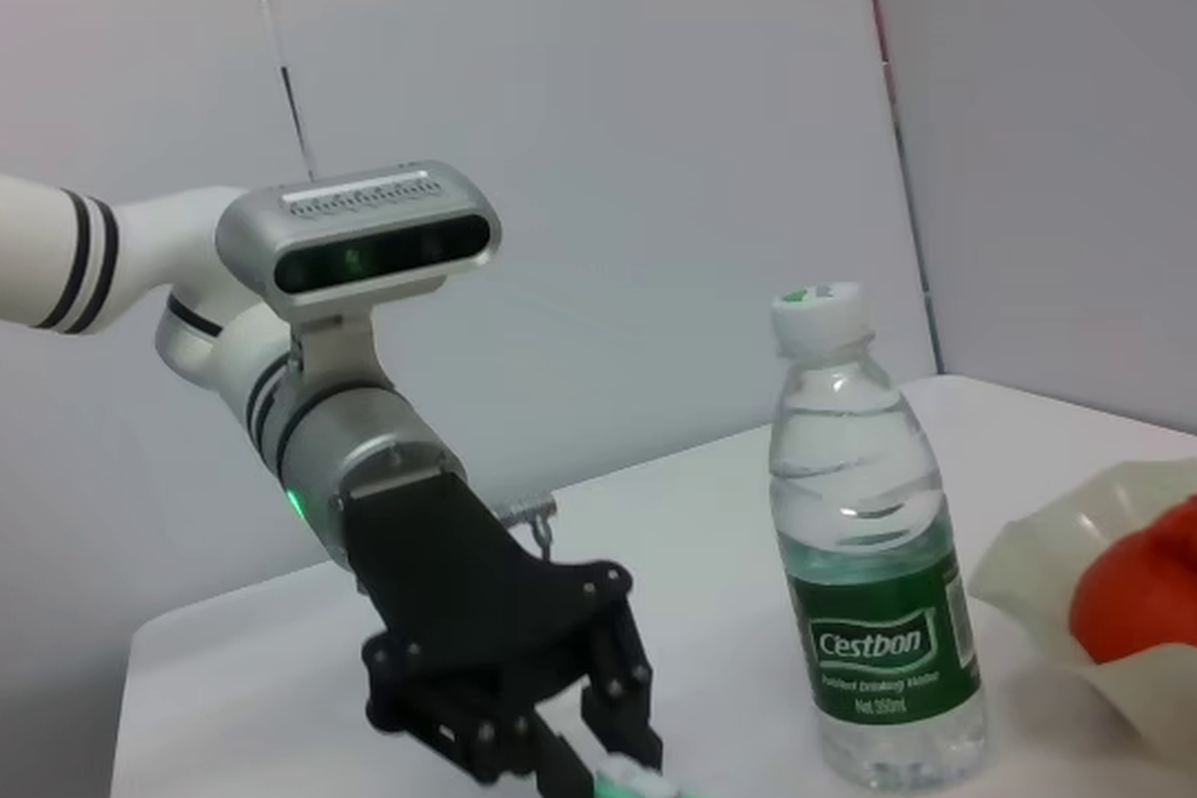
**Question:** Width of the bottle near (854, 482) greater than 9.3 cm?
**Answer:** No.

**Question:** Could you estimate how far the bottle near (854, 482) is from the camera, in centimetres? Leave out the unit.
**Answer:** 45.0

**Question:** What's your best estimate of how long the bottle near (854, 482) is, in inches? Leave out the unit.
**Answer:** 7.0

